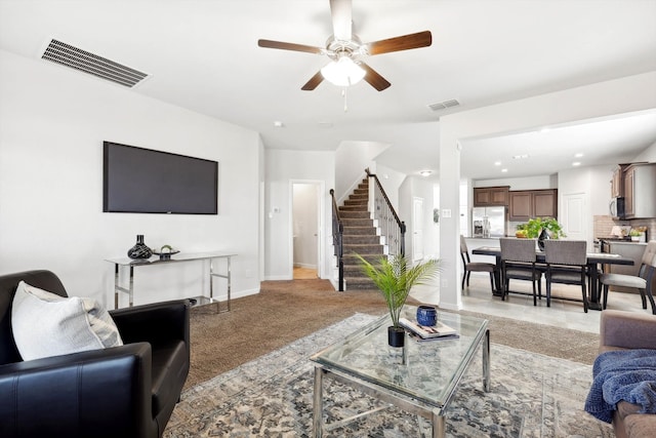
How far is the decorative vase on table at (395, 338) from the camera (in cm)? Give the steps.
Opposite edges: (396, 326), (396, 347)
Physical size ≈ 13.2 cm
Size in the image = 347 - 326 = 21 px
Focal length ≈ 290 px
Distance from the camera = focal length * physical size / size in the image = 290 * 13.2 / 21 = 182.3 cm
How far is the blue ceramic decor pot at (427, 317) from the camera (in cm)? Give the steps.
Opposite edges: (426, 305), (426, 326)
Physical size ≈ 14.4 cm
Size in the image = 326 - 305 = 21 px
Distance from the camera = focal length * physical size / size in the image = 290 * 14.4 / 21 = 198.9 cm
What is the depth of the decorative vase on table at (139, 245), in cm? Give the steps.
Opposite edges: (127, 252), (153, 252)
Physical size ≈ 28.2 cm
Size in the image = 153 - 127 = 26 px
Distance from the camera = focal length * physical size / size in the image = 290 * 28.2 / 26 = 314.5 cm
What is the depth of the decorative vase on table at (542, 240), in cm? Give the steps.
Opposite edges: (547, 230), (538, 248)
Physical size ≈ 32.4 cm
Size in the image = sqrt((547 - 538)^2 + (248 - 230)^2) = 20 px
Distance from the camera = focal length * physical size / size in the image = 290 * 32.4 / 20 = 469.8 cm
